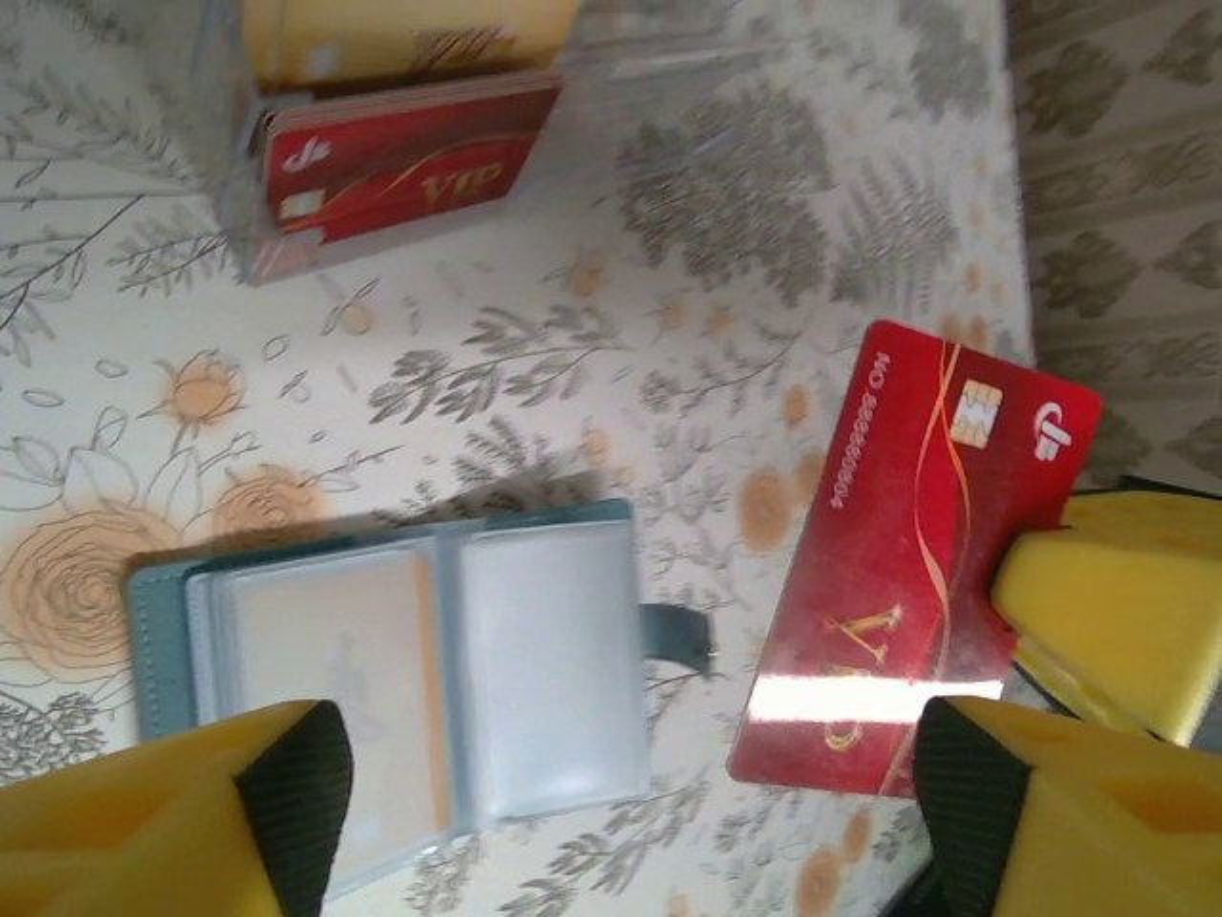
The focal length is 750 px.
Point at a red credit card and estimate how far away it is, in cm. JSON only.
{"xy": [917, 554], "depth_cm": 13.5}
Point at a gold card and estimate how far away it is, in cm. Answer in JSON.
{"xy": [401, 29], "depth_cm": 17.3}
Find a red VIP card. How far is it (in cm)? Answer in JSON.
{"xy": [411, 163], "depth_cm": 19.8}
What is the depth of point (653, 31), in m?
0.303
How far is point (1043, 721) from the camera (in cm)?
8.0
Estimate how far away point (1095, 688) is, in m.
0.131
